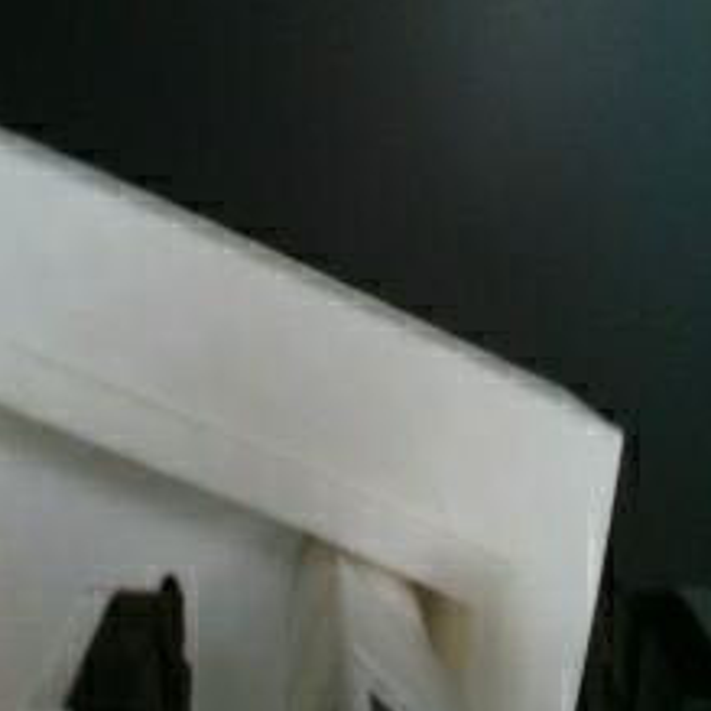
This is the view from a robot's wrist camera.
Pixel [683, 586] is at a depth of one hundred thirty-nine millimetres.
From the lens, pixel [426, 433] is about one hundred millimetres away.
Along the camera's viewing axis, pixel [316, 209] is one hundred twenty-four millimetres out.
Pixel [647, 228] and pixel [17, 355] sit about one hundred forty-two millimetres from each other.
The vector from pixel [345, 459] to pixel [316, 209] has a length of forty-one millimetres.
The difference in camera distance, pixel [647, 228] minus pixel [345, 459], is thirty-one millimetres.
